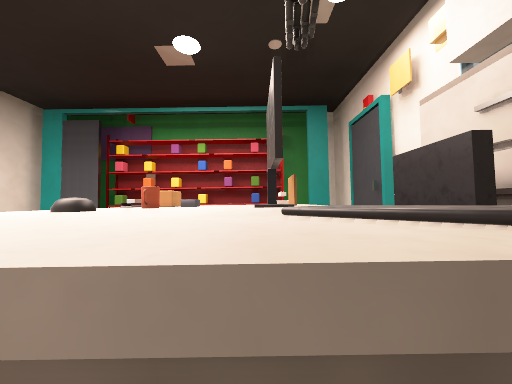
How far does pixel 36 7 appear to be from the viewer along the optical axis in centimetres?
246.8

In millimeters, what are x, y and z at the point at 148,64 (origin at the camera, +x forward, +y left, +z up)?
(3507, 1654, 1962)

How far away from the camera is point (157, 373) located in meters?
0.167

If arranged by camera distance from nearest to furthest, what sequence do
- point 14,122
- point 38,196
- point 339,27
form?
1. point 339,27
2. point 14,122
3. point 38,196

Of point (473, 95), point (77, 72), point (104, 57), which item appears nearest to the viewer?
point (473, 95)

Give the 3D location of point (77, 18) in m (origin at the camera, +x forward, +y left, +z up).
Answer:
(2.622, 2.053, 1.996)

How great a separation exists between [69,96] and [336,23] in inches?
195.88

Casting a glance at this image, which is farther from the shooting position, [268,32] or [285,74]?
[285,74]

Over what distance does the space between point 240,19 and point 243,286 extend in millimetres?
3301

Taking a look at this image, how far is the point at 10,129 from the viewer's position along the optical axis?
4.391m

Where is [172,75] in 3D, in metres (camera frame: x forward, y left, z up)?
(3.818, 1.399, 1.952)

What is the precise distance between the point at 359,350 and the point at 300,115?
5.812 m

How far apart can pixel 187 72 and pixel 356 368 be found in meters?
4.306

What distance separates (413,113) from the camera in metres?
2.716

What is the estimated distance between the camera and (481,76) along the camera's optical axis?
130.0cm

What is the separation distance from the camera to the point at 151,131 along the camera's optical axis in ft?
17.771

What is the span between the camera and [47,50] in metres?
3.156

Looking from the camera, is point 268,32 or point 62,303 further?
point 268,32

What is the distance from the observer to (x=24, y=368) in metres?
0.167

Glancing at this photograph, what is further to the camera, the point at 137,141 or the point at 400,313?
the point at 137,141

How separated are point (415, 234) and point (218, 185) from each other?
208.48 inches

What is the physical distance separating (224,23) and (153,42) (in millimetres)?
1032

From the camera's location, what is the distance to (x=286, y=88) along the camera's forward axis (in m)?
4.315
